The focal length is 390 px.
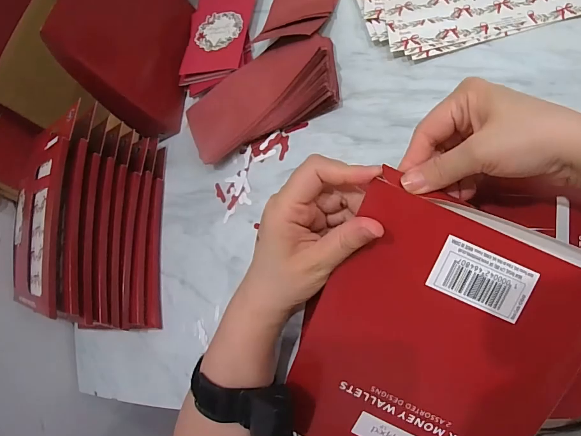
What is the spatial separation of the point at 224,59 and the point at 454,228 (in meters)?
0.370

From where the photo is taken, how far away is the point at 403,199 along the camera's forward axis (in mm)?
253

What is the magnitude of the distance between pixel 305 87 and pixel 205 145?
0.432ft

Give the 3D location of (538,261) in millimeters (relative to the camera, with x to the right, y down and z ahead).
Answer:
(162, 35, 225)

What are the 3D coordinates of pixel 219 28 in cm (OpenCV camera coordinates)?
(-11.1, -25.1, 49.3)

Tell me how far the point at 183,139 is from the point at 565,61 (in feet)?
1.520

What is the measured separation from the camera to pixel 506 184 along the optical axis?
0.927ft

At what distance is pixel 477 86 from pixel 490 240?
103 mm

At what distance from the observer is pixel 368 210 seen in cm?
26.2

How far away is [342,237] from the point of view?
0.252 m

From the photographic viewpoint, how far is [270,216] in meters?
0.272

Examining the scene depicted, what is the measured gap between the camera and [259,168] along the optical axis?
16.71 inches

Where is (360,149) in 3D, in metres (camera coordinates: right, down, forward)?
(0.067, -0.066, 0.367)

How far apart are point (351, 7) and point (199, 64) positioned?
21.4cm

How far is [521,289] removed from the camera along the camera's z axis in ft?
0.755

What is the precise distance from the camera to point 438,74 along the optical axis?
34.2cm

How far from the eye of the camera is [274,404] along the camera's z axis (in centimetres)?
27.1
